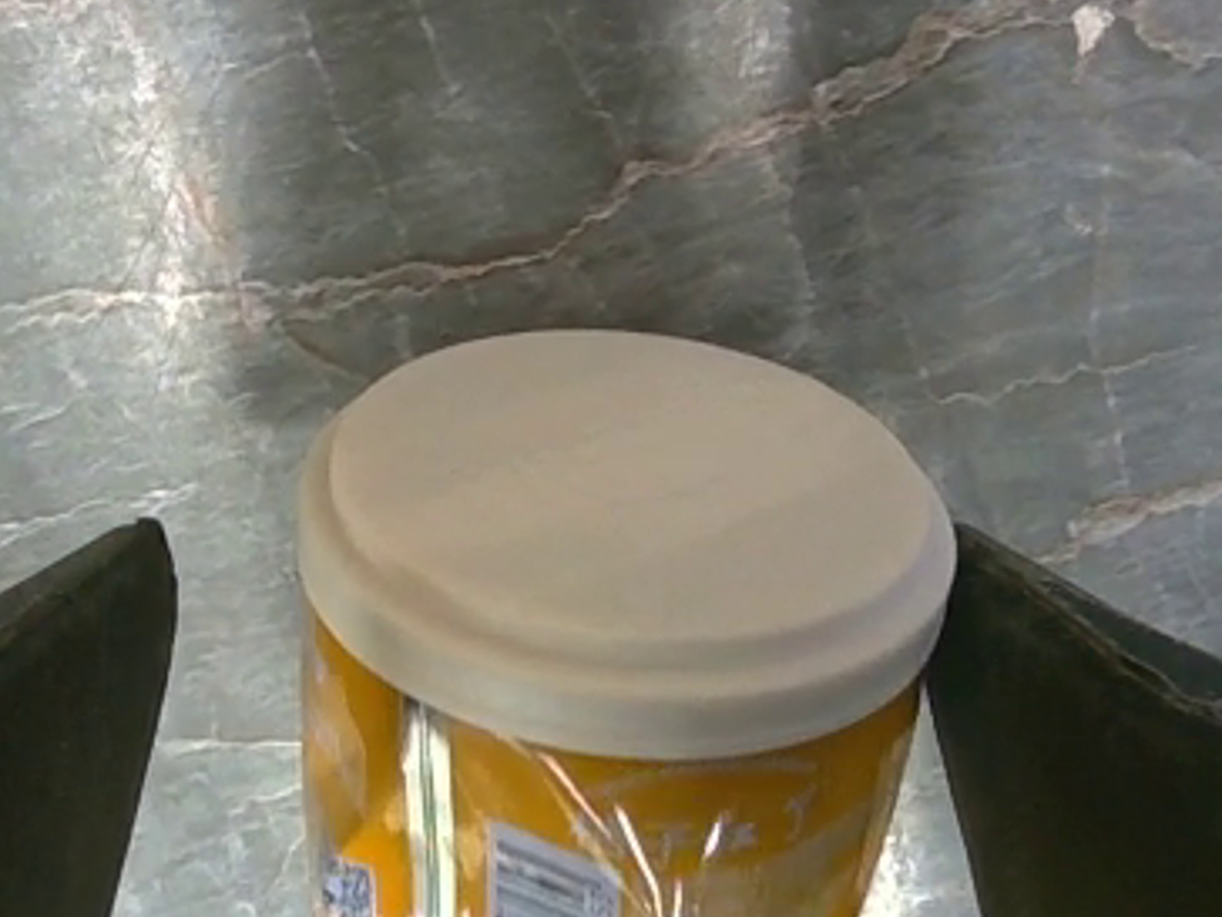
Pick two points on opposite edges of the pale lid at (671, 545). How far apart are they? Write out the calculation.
True span: about 6.1 cm
Edges: (300, 545), (951, 545)
Apparent span = 951 - 300 = 651 px
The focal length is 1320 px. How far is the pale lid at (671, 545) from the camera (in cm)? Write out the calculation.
Depth = focal length * true span / apparent span = 1320 * 6.1 / 651 = 12.4 cm
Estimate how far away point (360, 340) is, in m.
0.164
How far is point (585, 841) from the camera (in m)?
0.116
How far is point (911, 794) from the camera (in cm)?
19.9
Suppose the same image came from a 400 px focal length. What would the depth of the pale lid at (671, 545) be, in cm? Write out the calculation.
Depth = focal length * true span / apparent span = 400 * 6.1 / 651 = 3.7 cm
